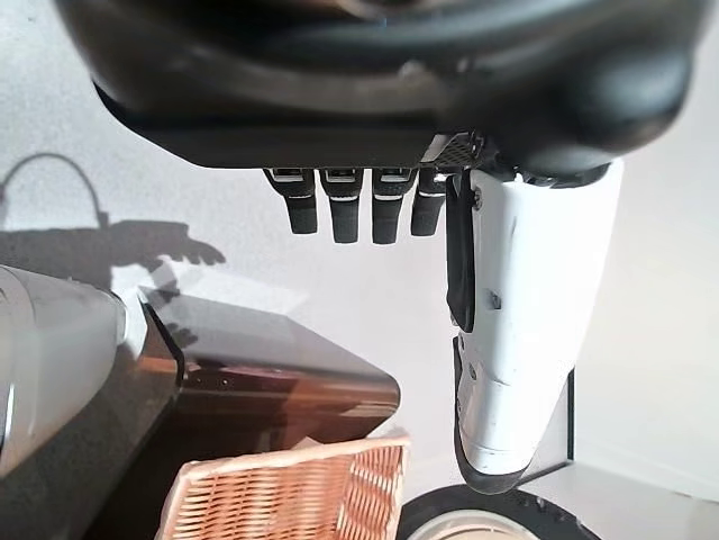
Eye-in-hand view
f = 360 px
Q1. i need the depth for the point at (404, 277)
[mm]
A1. about 1020 mm

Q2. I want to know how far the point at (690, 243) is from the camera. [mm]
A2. about 1457 mm

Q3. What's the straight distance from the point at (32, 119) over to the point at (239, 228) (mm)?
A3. about 320 mm

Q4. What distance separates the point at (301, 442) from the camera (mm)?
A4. about 403 mm

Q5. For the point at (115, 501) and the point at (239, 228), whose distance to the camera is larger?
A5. the point at (239, 228)

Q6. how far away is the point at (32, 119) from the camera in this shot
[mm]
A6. about 488 mm

